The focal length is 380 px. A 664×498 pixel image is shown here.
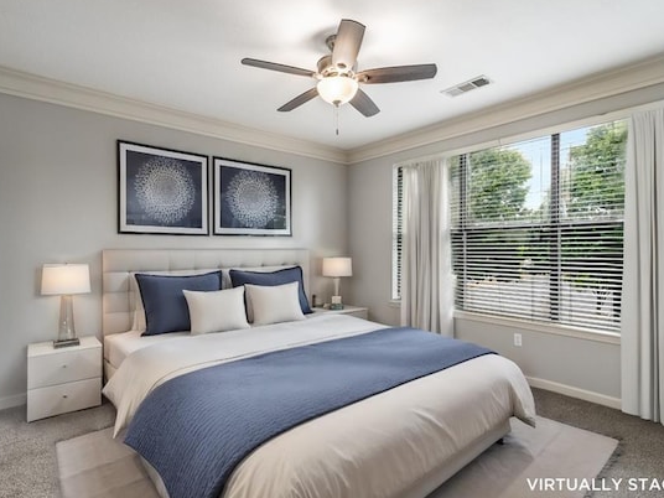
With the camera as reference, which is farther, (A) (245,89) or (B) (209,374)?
(A) (245,89)

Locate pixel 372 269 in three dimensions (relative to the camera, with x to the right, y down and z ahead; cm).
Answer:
(53, 27, 504)

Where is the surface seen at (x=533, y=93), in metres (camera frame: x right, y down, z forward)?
(1.79, -1.39, 3.44)

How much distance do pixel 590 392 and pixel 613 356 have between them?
1.23 feet

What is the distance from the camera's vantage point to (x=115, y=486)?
206 centimetres

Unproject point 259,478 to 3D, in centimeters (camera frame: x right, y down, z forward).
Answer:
(-26, 81, 134)

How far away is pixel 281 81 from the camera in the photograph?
10.2ft

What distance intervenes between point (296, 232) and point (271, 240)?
0.38 meters

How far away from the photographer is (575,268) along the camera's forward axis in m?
3.39

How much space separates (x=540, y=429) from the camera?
277 cm

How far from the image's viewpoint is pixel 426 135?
4.37 meters

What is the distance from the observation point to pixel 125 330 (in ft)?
11.3

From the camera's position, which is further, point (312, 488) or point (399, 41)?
point (399, 41)

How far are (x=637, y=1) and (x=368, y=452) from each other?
2777 millimetres

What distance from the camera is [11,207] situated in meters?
2.97

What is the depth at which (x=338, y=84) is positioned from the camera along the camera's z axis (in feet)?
7.51

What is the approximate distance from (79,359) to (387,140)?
391cm

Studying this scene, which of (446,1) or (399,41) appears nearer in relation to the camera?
(446,1)

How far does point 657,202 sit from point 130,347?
13.2 ft

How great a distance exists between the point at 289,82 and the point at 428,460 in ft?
9.29

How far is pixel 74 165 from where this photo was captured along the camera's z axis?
326 cm

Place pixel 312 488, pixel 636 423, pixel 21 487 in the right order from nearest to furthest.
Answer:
pixel 312 488 < pixel 21 487 < pixel 636 423

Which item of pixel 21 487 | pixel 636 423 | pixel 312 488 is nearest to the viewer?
pixel 312 488
